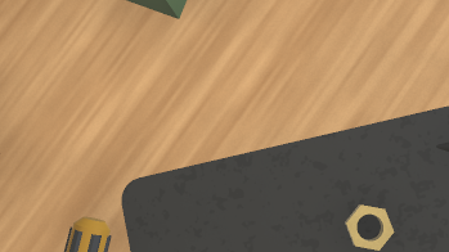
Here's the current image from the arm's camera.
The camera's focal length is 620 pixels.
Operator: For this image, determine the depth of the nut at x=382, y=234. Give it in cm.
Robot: Close to 24.3 cm.
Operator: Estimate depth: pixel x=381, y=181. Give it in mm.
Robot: 254 mm, roughly.
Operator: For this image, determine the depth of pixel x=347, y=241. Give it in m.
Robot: It's about 0.253 m away.
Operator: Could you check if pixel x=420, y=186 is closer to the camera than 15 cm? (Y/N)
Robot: N.
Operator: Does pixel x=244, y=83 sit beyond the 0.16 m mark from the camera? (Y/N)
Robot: Y.
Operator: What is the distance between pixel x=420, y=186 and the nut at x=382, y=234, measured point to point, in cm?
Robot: 2.6 cm or so.
